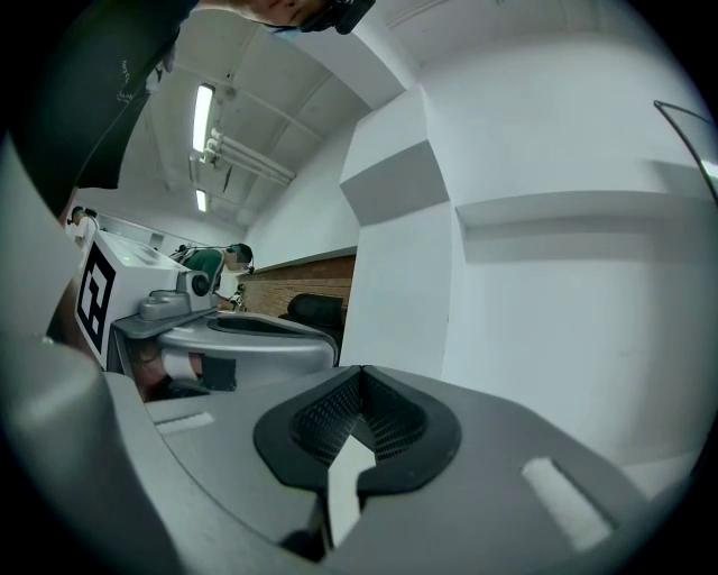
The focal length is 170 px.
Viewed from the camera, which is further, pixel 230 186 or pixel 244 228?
pixel 244 228

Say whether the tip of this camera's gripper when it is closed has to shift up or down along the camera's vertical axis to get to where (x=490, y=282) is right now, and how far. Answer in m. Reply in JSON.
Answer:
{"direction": "up", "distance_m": 0.051}

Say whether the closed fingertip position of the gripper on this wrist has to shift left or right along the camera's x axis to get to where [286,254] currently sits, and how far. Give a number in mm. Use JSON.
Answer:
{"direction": "left", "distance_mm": 692}

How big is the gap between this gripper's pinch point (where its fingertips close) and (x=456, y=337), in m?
0.479

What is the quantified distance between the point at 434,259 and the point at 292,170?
9.217 feet

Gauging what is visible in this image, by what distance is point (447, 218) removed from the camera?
0.474 metres

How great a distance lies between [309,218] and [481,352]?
143.1cm

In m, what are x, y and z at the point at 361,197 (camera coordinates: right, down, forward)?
(0.003, -0.344, 0.641)

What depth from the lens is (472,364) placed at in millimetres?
480

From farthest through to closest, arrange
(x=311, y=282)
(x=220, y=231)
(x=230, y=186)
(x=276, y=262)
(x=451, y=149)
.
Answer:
1. (x=220, y=231)
2. (x=230, y=186)
3. (x=276, y=262)
4. (x=311, y=282)
5. (x=451, y=149)

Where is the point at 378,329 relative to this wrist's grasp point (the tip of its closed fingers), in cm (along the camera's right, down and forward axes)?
(6.8, 11.2, 46.1)

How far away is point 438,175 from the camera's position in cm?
44.6

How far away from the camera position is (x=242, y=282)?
12.253ft

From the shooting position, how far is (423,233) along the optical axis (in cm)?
52.1

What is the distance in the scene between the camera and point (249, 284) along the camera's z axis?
307.7 cm

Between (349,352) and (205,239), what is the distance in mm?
5385

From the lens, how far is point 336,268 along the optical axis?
44.64 inches

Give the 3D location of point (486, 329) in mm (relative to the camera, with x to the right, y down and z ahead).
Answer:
(420, 160, 478)

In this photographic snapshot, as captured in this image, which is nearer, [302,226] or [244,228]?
[302,226]

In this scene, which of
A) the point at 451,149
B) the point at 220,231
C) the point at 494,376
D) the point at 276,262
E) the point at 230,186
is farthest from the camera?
the point at 220,231

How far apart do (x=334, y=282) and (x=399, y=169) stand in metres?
0.788

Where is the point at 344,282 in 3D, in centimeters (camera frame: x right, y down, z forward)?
(-10.0, 0.3, 104.2)

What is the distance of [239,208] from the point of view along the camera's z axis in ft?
11.331

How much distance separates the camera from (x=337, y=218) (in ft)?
3.353

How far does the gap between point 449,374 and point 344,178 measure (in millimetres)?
810

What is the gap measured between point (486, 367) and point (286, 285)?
174.2 cm

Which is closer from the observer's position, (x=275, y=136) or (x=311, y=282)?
(x=311, y=282)
